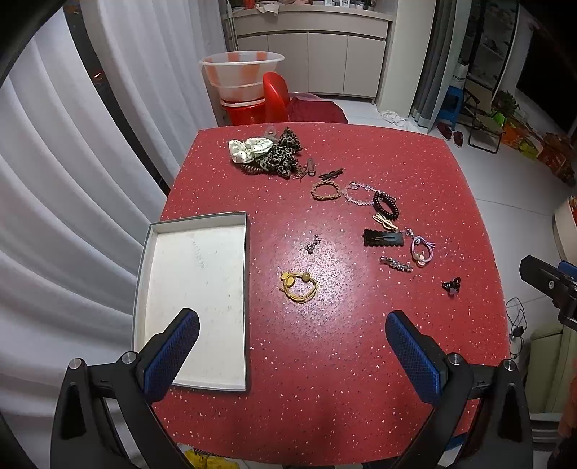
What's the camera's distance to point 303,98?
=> 136.5 cm.
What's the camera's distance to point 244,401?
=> 27.5 cm.
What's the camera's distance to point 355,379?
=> 28.3 cm.
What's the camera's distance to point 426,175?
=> 44.9 cm.
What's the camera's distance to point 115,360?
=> 42.5 cm.
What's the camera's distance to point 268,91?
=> 73.6 cm.
